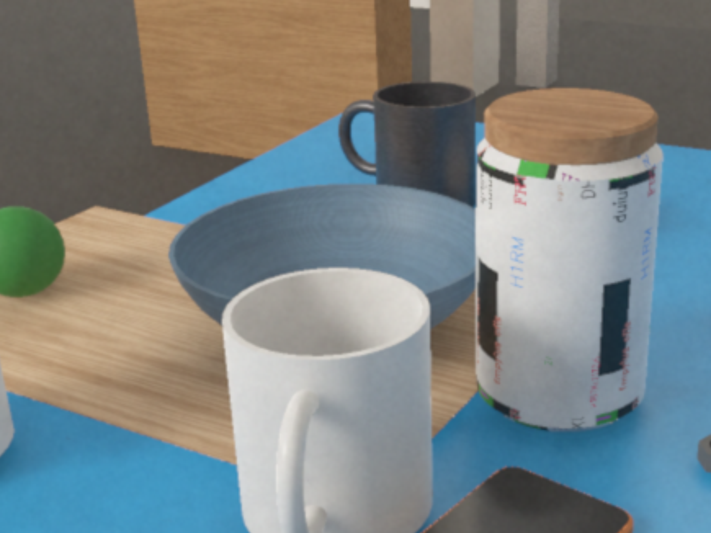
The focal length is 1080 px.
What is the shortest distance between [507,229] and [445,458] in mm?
114

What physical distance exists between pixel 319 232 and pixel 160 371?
0.155 m

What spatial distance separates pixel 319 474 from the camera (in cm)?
43.1

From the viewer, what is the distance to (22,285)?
2.225 feet

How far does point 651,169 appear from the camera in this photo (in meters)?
0.480

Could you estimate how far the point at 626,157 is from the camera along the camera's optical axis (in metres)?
0.471

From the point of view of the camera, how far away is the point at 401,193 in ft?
2.299

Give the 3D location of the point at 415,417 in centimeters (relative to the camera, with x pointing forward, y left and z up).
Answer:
(44.2, -2.5, -6.2)

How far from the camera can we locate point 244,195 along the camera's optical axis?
0.861m

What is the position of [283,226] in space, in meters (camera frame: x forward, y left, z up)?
(0.704, 0.046, 0.026)

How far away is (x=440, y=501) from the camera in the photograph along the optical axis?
482 millimetres

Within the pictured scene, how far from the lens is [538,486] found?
18.66 inches

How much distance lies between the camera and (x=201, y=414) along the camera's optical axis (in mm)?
561

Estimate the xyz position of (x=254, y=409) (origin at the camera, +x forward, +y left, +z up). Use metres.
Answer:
(0.432, 0.040, -0.057)
